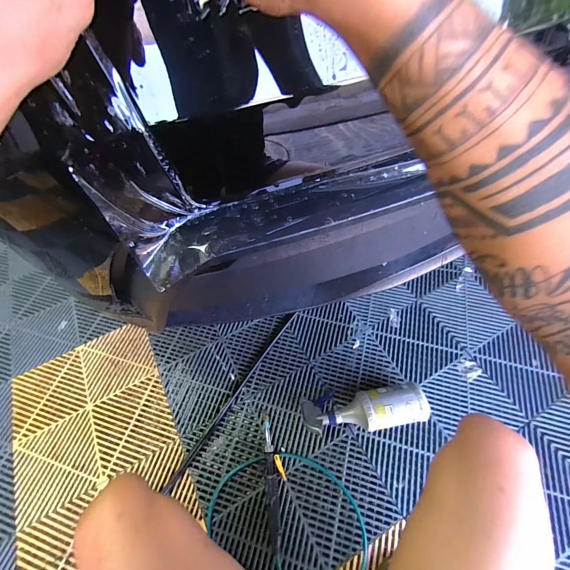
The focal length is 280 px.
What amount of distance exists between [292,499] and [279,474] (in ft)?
0.194

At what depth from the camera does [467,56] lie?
0.345ft

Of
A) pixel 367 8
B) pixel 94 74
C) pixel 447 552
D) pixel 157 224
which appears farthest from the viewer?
pixel 447 552

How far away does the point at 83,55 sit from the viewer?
0.186 meters

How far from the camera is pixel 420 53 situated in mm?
108

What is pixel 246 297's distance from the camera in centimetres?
56.1

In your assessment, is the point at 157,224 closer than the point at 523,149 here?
No

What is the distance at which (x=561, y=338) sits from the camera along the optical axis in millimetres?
138

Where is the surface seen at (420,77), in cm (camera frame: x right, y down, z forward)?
(5.4, -8.4, 11.3)

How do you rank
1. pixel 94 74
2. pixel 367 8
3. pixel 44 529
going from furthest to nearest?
pixel 44 529
pixel 94 74
pixel 367 8

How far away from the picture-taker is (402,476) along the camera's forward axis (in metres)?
0.656

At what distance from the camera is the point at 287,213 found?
29.8cm

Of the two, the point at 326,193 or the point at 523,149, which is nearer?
the point at 523,149

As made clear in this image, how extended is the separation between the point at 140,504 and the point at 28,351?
0.768 metres

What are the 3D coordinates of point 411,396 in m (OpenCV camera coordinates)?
(0.296, 0.260, 0.660)

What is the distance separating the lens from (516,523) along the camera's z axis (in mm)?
357

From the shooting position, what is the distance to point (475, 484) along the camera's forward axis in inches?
15.46

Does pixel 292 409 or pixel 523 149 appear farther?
pixel 292 409

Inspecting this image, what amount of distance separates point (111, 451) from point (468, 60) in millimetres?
942

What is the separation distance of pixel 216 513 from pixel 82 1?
32.57 inches

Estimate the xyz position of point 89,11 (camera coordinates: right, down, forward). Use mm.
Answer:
(-94, -131, 135)

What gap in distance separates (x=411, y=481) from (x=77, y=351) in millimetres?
978

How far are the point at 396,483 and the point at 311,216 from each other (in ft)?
2.223
